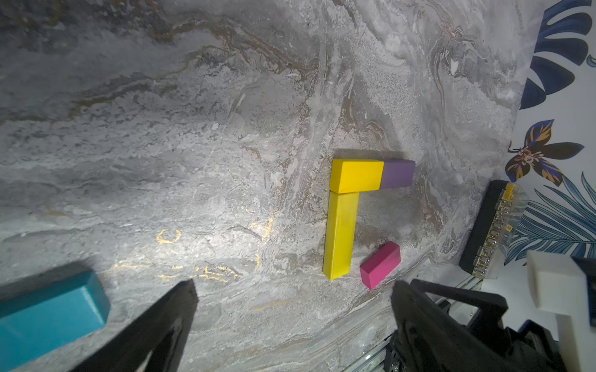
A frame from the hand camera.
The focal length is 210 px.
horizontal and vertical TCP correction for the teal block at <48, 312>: left 12.8 cm, then down 2.1 cm
